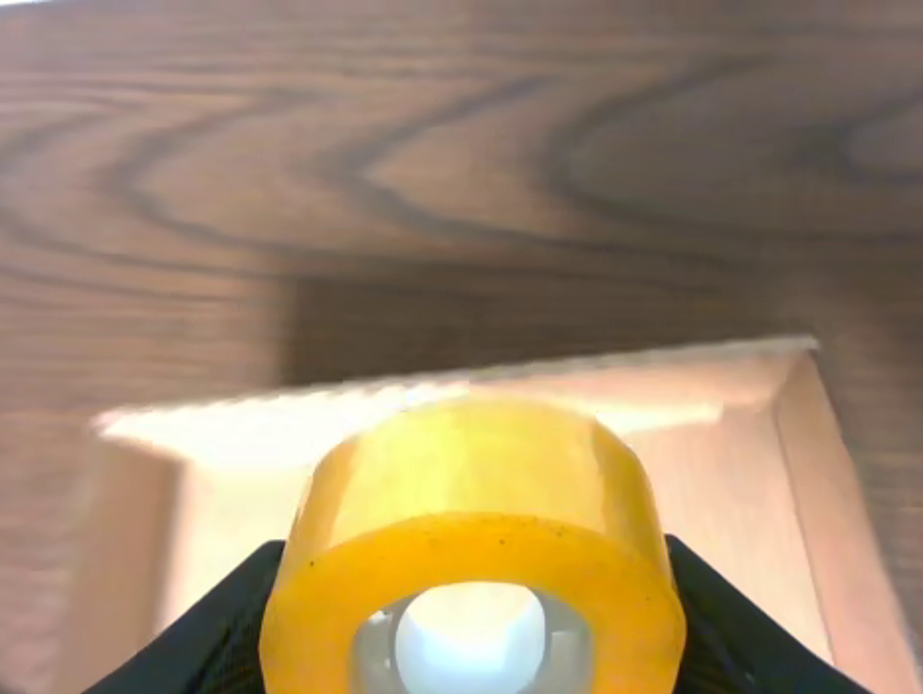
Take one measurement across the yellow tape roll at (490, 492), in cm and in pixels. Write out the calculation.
Real span ≈ 4.2 cm
Opposite edges: (284, 555), (666, 555)
Apparent span = 666 - 284 = 382 px
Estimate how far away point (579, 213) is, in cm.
26.9
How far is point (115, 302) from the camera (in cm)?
30.0
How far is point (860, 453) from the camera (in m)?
0.243
